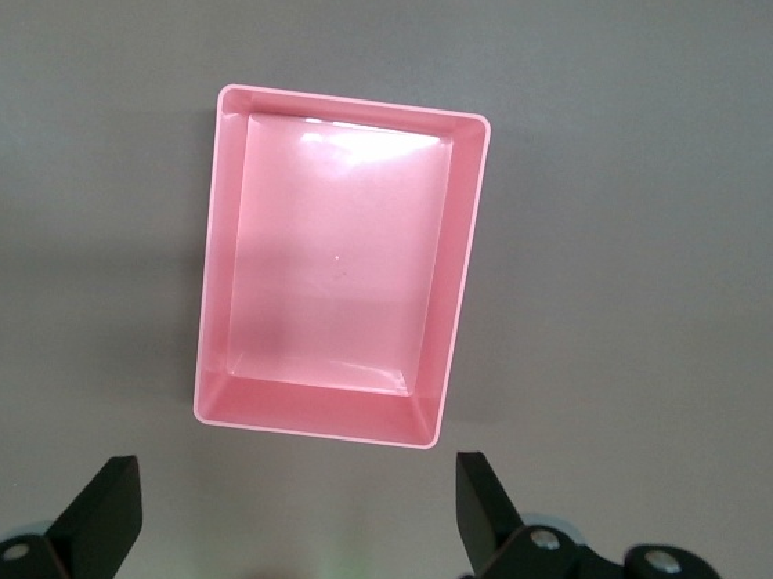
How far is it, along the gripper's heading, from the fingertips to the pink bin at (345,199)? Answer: Around 42.7 cm.
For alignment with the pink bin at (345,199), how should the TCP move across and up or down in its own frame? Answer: Right 2.7 cm; up 8.4 cm.
